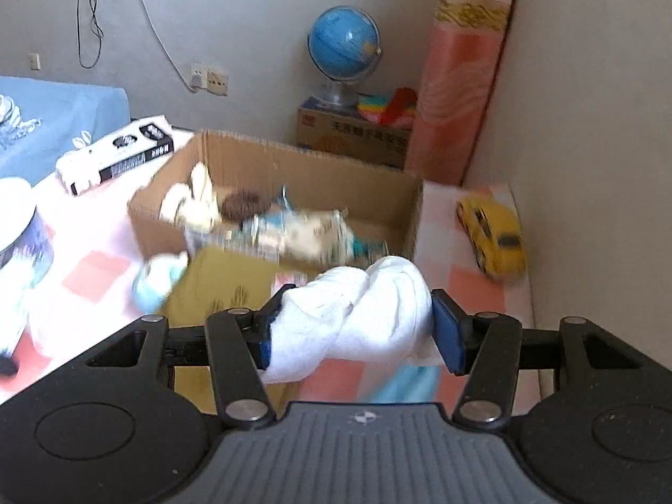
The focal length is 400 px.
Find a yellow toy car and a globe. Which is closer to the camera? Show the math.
Yellow toy car: pixel (492, 226), depth ≈ 37.5 cm
Globe: pixel (344, 50), depth ≈ 100.3 cm
Comparison: 37.5 < 100.3
Closer to the camera: yellow toy car
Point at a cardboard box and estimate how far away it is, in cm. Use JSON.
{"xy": [324, 127], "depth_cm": 109.0}
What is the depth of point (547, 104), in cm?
43.9
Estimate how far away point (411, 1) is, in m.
1.08
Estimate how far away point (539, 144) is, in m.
0.44
